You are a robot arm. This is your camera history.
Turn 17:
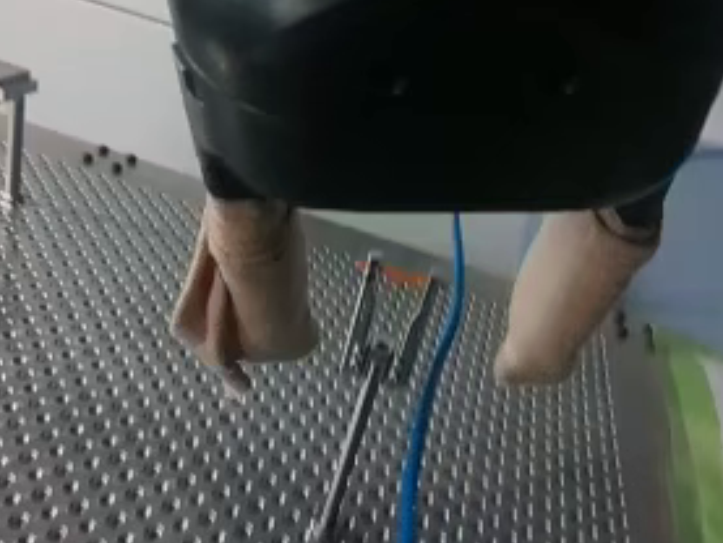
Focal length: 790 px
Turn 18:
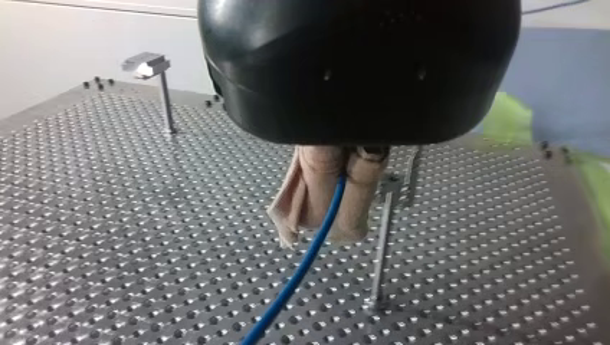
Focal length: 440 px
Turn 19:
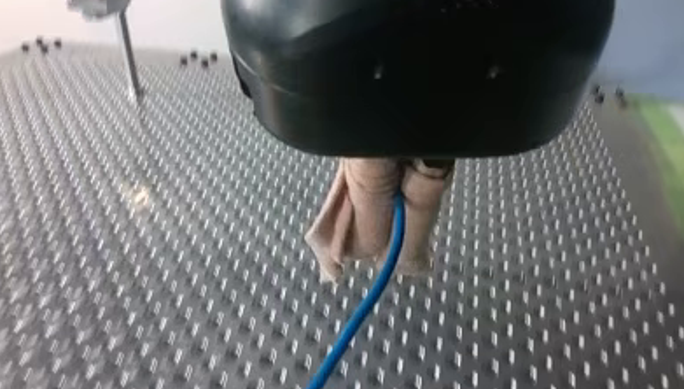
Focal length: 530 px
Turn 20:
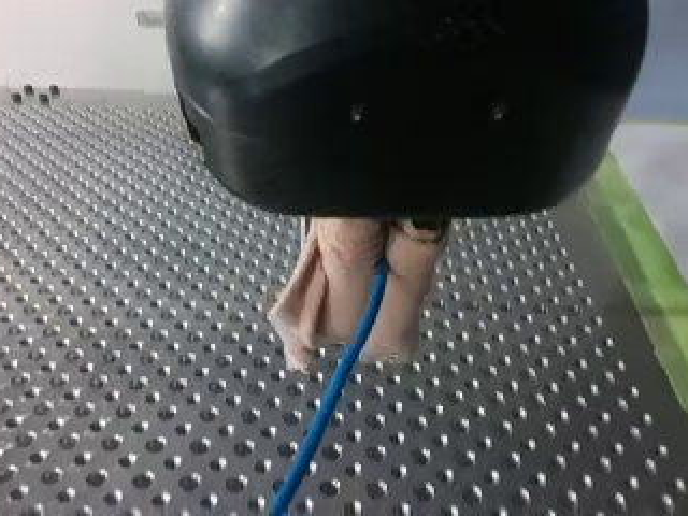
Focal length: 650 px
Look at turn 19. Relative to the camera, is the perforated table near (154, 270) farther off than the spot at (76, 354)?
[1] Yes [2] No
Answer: [1] Yes
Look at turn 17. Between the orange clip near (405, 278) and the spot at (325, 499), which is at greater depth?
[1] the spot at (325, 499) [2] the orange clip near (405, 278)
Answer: [2] the orange clip near (405, 278)
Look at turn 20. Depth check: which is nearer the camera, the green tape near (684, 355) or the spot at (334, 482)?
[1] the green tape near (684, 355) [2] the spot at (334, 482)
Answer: [2] the spot at (334, 482)
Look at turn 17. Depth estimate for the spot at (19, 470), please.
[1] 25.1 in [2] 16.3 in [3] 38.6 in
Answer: [2] 16.3 in
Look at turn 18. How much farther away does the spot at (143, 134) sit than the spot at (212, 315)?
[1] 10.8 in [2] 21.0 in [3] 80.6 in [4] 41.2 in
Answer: [1] 10.8 in
